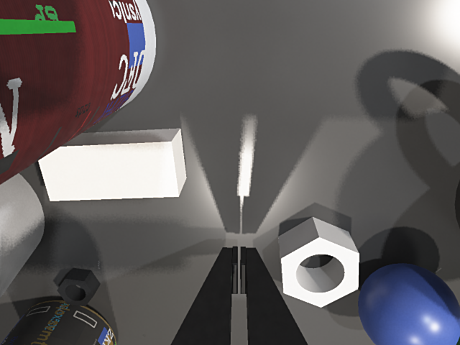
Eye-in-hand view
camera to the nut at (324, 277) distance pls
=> 0.161 m
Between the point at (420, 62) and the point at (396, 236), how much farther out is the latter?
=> 0.029 m
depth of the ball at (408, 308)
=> 0.134 m
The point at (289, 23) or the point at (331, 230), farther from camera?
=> the point at (331, 230)
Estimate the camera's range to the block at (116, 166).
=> 0.133 m
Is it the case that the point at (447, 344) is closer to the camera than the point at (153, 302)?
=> yes
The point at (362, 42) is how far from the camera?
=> 0.128 m
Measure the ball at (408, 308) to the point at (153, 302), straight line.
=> 0.120 m
